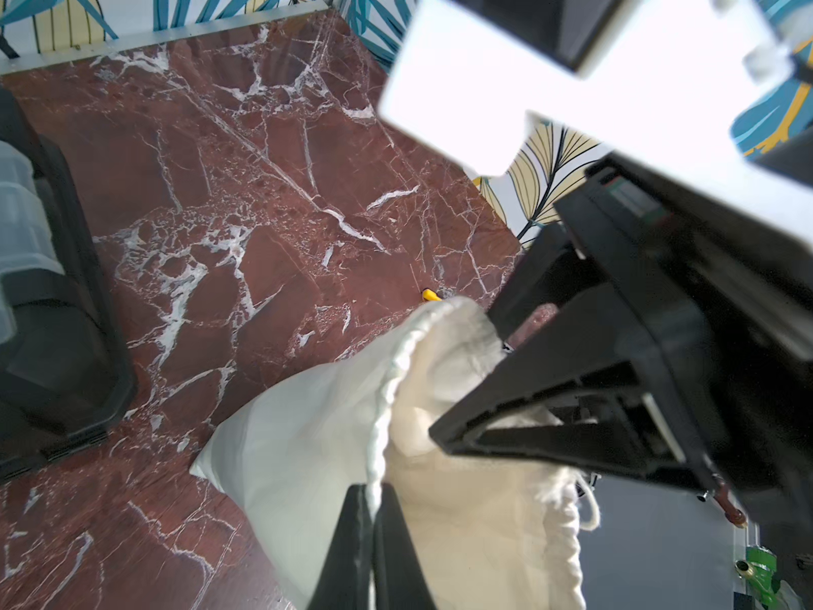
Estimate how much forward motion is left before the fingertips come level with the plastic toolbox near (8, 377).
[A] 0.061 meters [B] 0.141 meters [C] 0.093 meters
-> [A] 0.061 meters
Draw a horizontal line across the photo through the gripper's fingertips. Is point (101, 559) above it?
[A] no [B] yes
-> [A] no
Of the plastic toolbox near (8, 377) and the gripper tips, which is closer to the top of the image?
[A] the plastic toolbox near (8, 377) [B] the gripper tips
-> [A] the plastic toolbox near (8, 377)
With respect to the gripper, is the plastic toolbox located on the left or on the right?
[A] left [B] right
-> [A] left
